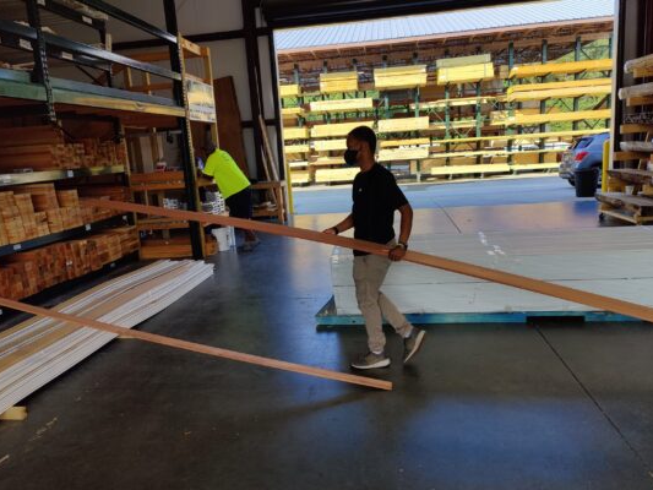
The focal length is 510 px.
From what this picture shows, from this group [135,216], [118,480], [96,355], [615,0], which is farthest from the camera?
[615,0]

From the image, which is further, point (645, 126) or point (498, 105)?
point (498, 105)

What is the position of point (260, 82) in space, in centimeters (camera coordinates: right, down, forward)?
(-173, -423, 1336)

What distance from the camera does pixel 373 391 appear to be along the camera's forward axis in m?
3.86

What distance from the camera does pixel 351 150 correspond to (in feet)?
13.0

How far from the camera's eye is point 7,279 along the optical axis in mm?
5903

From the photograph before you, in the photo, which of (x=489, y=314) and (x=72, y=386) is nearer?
(x=72, y=386)

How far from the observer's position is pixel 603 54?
2857cm

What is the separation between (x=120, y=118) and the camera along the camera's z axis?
8565 millimetres

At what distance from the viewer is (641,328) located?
478 cm

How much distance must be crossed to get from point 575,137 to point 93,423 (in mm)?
20704

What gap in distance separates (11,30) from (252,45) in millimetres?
9158

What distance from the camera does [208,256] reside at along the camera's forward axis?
928cm

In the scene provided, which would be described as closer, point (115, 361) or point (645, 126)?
point (115, 361)

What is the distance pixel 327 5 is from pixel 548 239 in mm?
9147

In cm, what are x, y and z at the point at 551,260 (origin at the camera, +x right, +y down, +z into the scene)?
(223, 15, 509)

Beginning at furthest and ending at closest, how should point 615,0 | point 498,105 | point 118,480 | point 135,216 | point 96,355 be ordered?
1. point 498,105
2. point 615,0
3. point 135,216
4. point 96,355
5. point 118,480

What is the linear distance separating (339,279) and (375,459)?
94.1 inches

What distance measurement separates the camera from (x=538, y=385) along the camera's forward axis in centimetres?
382

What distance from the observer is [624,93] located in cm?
1005

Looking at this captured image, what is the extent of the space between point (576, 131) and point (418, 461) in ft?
66.0

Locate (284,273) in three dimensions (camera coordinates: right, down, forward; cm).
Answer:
(-62, 43, 763)

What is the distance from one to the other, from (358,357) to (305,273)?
3.14 metres
